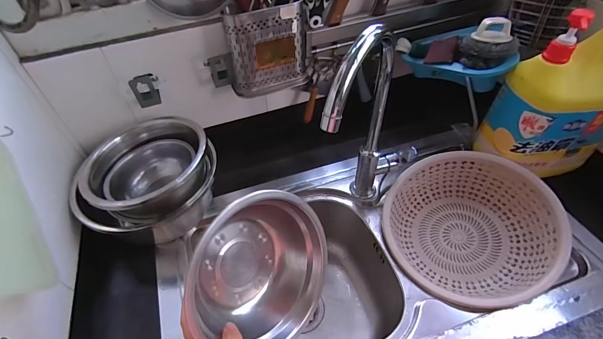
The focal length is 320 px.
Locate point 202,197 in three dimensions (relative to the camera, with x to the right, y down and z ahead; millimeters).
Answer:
(-192, 55, 601)

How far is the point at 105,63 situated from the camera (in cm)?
59.3

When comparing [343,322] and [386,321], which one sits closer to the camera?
[386,321]

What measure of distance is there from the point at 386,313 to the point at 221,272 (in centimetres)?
41.7

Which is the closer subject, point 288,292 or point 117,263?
point 288,292

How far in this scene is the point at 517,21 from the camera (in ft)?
2.32

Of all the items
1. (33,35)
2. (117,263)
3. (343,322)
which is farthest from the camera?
(343,322)

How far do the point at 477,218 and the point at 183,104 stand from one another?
0.68 meters

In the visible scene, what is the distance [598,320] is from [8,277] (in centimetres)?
83.9

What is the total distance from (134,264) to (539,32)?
94.3cm

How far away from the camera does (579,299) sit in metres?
0.55

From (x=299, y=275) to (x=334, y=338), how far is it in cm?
36.6

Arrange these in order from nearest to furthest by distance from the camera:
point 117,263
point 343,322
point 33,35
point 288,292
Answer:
point 288,292
point 33,35
point 117,263
point 343,322

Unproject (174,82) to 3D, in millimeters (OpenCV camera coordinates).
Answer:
(-265, -179, 658)

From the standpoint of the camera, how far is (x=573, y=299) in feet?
1.80

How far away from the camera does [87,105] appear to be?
623 mm

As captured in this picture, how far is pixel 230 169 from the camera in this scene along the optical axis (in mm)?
769

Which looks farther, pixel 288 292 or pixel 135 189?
pixel 135 189

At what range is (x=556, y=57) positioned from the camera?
0.55 meters

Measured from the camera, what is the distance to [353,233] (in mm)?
706

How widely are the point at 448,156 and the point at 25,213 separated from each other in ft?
2.39

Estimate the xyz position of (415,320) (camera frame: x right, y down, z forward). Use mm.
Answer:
(188, 253, 537)

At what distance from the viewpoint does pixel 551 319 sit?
530 millimetres
